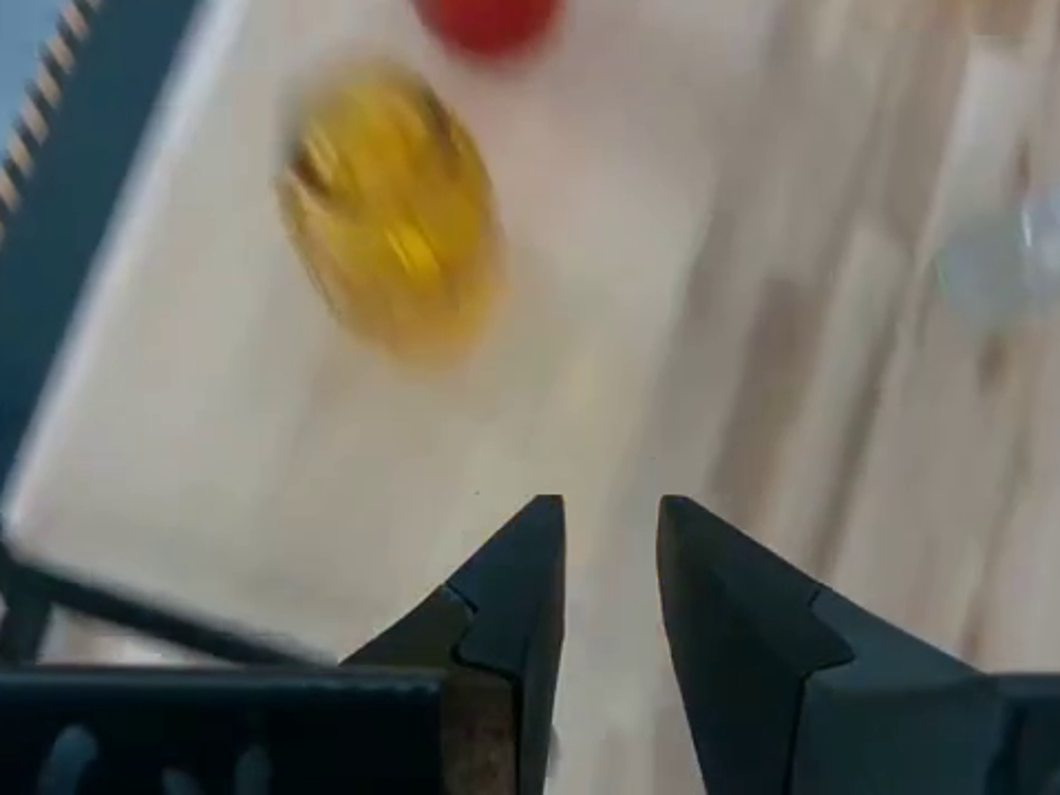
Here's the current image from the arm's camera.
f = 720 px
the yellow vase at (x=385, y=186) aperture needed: 0.05 m
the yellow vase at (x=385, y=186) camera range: 0.17 m
